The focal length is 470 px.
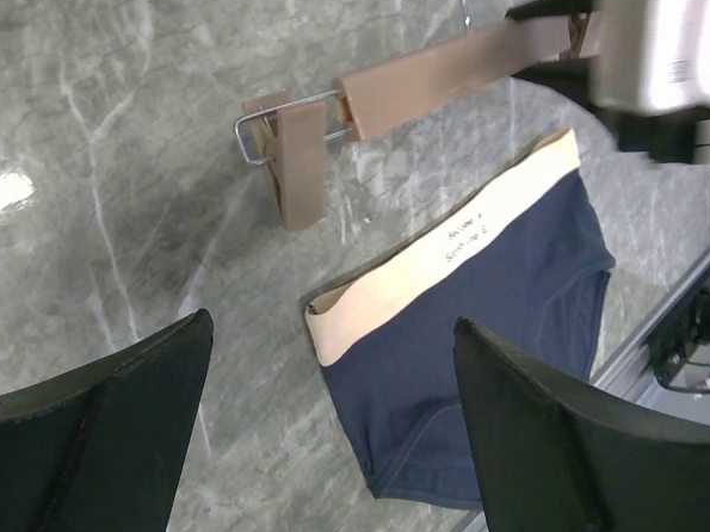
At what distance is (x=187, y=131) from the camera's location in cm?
23.4

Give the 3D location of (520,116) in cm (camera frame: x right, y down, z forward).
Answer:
(12.9, -11.6, 36.4)

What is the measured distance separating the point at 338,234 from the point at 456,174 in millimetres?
105

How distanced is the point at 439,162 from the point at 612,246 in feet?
0.767

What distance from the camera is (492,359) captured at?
0.110m

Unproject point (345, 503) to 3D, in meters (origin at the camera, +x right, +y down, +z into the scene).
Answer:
(-0.006, 0.158, 0.307)

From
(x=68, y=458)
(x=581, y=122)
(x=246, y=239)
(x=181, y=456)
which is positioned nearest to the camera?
(x=68, y=458)

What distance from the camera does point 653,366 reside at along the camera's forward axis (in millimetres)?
512

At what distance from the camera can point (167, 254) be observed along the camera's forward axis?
0.234m

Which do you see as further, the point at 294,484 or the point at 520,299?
the point at 520,299

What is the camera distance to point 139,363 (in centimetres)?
10.1

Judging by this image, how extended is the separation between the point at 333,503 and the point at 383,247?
171 millimetres

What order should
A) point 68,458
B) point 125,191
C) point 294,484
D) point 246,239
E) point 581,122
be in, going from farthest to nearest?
point 581,122, point 294,484, point 246,239, point 125,191, point 68,458

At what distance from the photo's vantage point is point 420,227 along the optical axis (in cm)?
32.0

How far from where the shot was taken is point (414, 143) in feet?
1.021

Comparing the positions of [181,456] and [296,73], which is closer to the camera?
[181,456]

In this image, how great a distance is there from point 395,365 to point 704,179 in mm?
474

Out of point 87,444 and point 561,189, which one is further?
point 561,189

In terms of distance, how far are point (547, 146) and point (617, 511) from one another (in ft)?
1.158

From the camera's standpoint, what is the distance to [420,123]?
1.024 feet

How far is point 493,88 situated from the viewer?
34.6 centimetres

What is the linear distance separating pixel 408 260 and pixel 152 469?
225 millimetres

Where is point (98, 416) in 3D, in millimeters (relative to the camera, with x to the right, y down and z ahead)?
(-47, 27, 83)
